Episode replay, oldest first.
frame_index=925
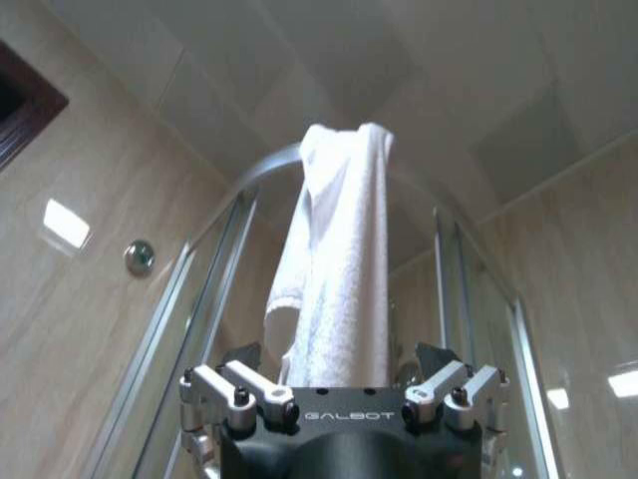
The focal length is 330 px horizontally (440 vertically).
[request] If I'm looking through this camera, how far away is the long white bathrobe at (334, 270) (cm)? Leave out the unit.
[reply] 49.3
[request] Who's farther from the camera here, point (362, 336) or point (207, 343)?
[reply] point (207, 343)
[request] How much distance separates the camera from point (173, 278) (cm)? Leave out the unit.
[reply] 113.0
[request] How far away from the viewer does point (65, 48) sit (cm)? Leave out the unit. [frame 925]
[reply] 116.5
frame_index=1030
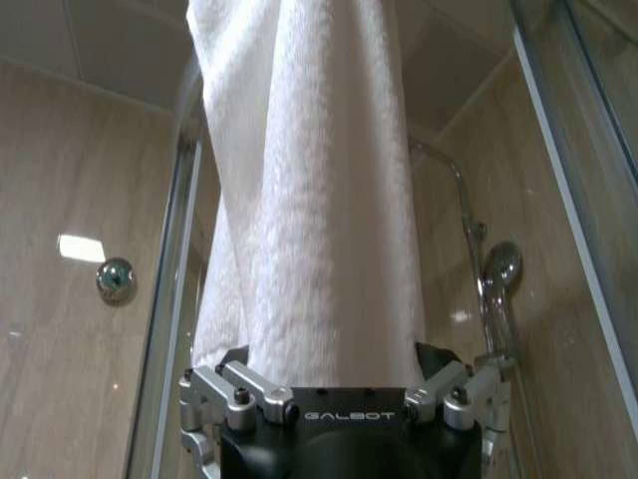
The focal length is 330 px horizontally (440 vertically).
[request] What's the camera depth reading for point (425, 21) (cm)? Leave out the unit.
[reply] 84.0
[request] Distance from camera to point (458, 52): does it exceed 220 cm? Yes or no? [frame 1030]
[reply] No.
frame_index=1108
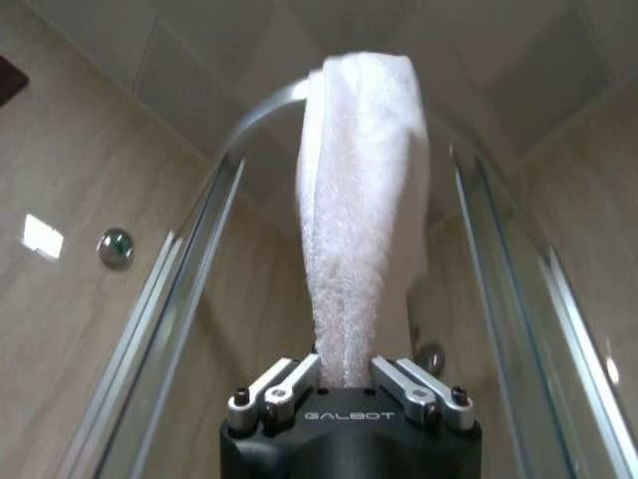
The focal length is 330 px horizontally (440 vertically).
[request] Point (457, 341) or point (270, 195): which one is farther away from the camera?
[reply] point (270, 195)
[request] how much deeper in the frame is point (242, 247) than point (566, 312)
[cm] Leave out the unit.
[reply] 51.2
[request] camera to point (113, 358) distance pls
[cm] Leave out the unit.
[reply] 82.9
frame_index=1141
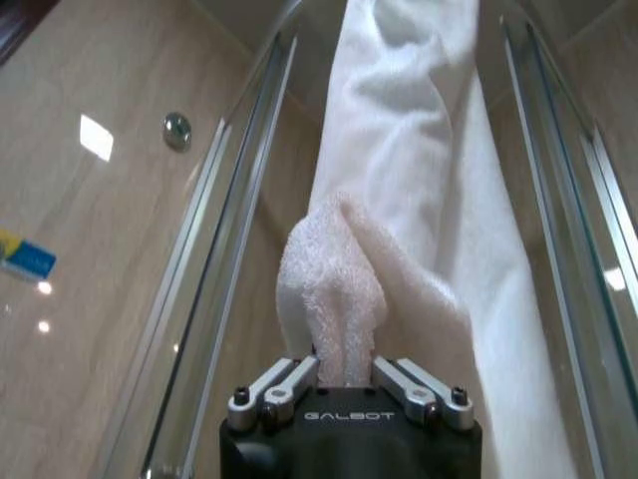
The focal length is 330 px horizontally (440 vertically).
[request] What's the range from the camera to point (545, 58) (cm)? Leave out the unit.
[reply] 77.0
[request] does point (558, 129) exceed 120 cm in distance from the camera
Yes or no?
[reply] No.
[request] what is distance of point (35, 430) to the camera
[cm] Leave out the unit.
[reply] 64.5
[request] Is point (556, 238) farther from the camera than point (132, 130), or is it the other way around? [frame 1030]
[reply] point (132, 130)
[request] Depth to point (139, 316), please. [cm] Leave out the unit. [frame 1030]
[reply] 86.0
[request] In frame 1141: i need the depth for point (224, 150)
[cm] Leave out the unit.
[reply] 109.6
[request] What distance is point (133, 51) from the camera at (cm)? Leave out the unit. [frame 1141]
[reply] 105.1
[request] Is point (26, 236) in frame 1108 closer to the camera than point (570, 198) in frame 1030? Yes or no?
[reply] No.
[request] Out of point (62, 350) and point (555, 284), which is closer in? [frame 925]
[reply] point (62, 350)
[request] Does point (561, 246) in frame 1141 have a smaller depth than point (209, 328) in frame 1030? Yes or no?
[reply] No.
